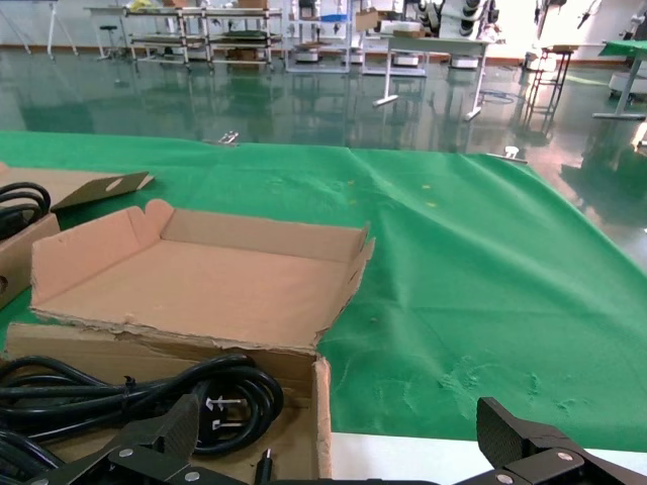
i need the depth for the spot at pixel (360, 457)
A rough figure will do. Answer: 24 centimeters
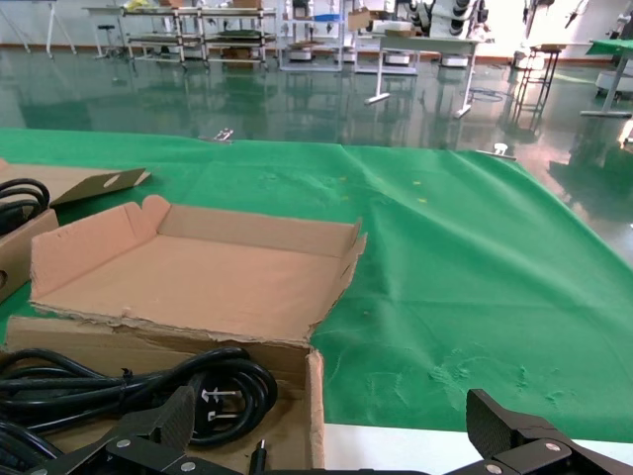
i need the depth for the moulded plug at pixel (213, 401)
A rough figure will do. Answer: 25 centimeters
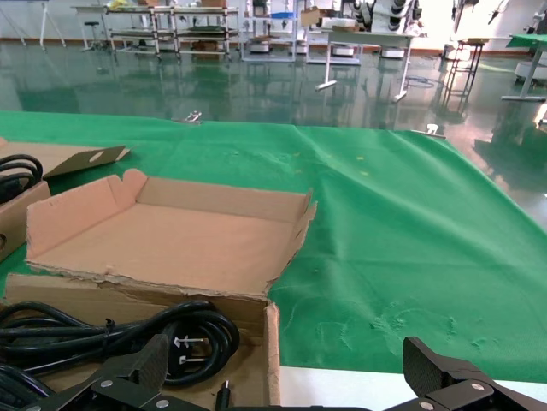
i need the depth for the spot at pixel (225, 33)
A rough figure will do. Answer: 468 centimeters
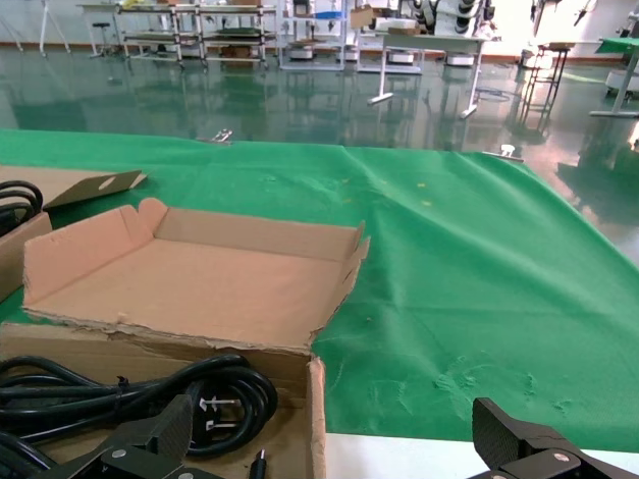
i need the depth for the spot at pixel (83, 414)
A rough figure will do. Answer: 24 centimeters
